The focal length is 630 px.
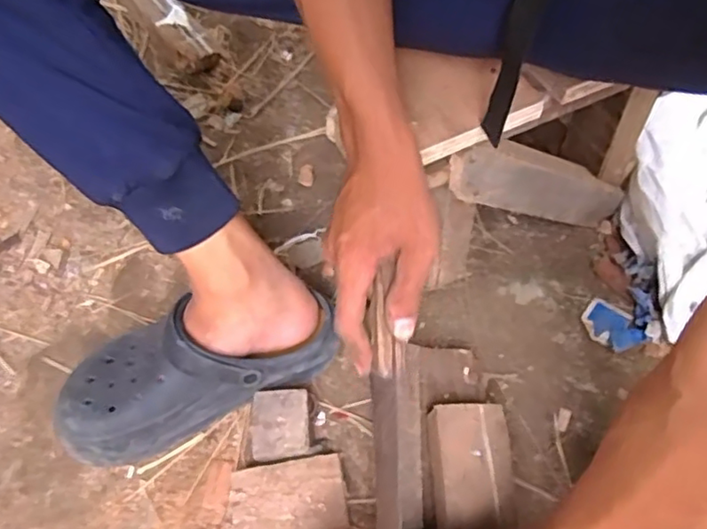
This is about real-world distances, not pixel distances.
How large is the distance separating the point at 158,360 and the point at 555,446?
1.227 ft

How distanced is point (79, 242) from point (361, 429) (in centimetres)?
41.3

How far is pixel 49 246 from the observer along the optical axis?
750 mm

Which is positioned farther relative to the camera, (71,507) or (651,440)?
(71,507)

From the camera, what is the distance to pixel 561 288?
0.684 metres

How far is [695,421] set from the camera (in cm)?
24.6

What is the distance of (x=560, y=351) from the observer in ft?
2.118

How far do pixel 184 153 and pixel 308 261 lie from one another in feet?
0.811

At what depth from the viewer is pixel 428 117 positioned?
47.9 centimetres

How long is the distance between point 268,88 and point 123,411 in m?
0.531

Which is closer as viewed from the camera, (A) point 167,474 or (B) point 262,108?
(A) point 167,474

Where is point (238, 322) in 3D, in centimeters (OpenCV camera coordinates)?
(-10.3, 5.2, 56.2)

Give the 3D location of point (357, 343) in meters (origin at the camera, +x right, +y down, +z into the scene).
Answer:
(0.003, 0.053, 0.415)

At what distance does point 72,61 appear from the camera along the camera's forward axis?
44.2 centimetres

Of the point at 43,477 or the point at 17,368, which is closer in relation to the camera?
the point at 43,477

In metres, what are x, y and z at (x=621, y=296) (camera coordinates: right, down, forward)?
(0.286, 0.035, 0.670)

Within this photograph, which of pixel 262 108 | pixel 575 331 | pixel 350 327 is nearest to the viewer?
pixel 350 327

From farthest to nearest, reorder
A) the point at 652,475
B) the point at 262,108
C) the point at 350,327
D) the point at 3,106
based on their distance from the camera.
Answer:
the point at 262,108
the point at 3,106
the point at 350,327
the point at 652,475

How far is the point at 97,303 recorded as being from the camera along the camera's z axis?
704 millimetres

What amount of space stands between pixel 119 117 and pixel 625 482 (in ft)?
1.329

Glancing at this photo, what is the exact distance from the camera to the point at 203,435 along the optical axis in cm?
60.7

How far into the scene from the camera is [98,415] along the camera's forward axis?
553mm

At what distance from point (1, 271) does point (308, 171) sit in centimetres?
38.1
